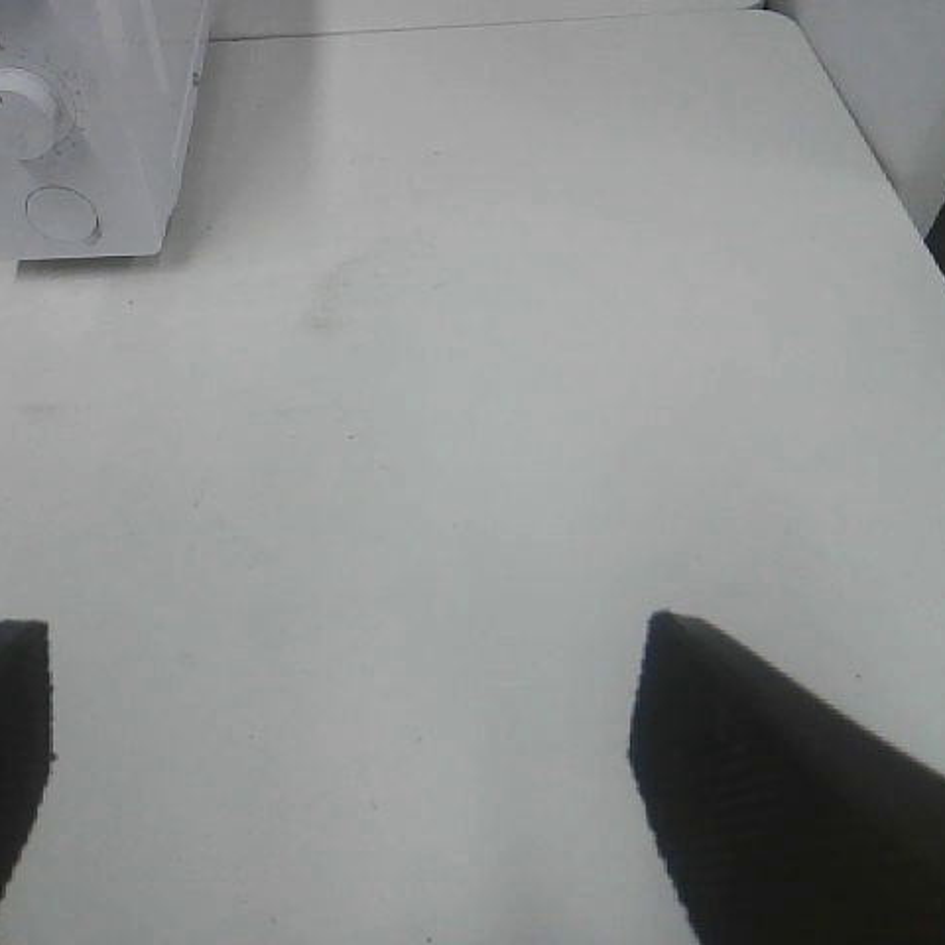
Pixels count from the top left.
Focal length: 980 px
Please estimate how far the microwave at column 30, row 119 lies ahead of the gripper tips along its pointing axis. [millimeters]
363 mm
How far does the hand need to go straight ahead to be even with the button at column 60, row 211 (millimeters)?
408 mm
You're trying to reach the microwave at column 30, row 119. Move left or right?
Left
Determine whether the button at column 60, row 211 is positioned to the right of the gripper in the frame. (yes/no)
No
